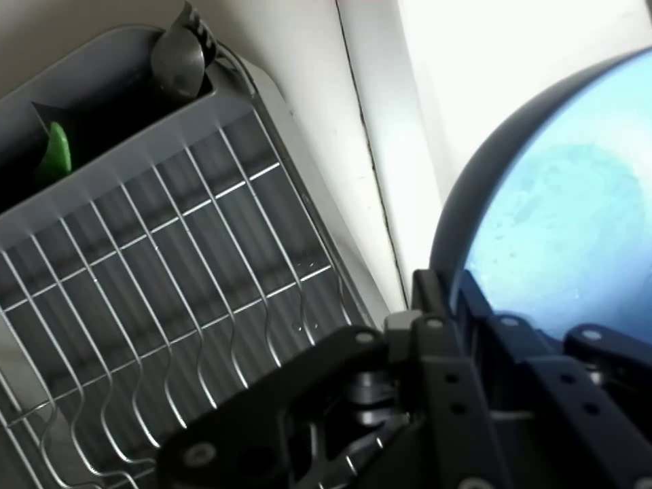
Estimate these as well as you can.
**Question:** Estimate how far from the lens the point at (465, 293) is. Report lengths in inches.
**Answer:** Depth: 5.8 in.

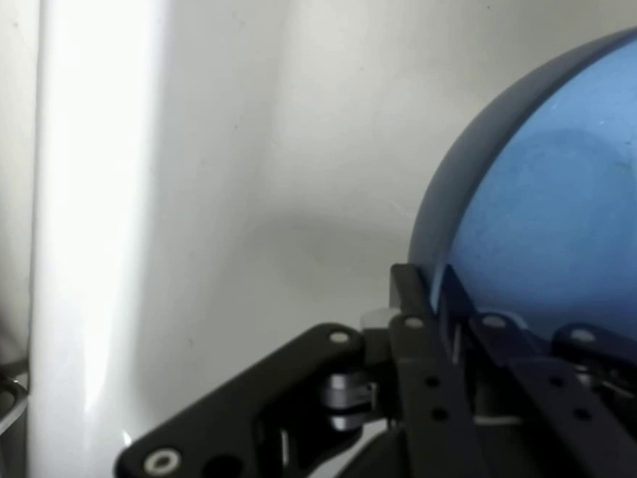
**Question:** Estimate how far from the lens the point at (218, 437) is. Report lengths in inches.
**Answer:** Depth: 3.5 in.

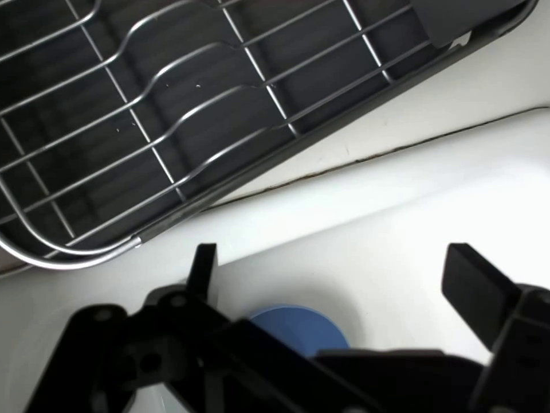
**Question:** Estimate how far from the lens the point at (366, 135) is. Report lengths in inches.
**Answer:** Depth: 14.6 in.

